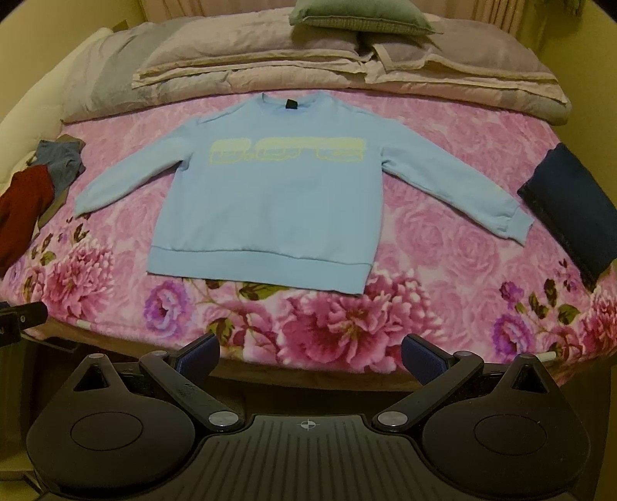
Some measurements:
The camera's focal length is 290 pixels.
Query: which is nearer, pixel (123, 183) or pixel (103, 291)
1: pixel (123, 183)
2: pixel (103, 291)
Result: 2
Query: please estimate depth for pixel (113, 324)
1: 85 centimeters
2: 45 centimeters
3: 158 centimeters
Result: 2
Query: Tell me the distance from the camera to the bed at pixel (443, 246).
1: 248 centimeters
2: 84 centimeters
3: 144 centimeters
4: 49 centimeters
Result: 4
Query: What's the camera's distance to pixel (538, 227)?
1: 29 centimeters
2: 85 centimeters
3: 144 centimeters
4: 50 centimeters
Result: 4
Query: 100 centimeters: is pixel (402, 237) farther than that from the camera?
1: Yes
2: No
Result: 2
Query: how far away is the bed at pixel (443, 246) from pixel (538, 227)
1: 63 centimeters
2: 42 centimeters
3: 28 centimeters
Result: 3
Query: How far is it from pixel (108, 253) over to pixel (95, 208)?
1: 10 centimeters
2: 49 centimeters
3: 29 centimeters
4: 17 centimeters
Result: 4
Query: Looking at this photo, what's the depth of pixel (108, 253)?
1: 111 centimeters
2: 52 centimeters
Result: 2
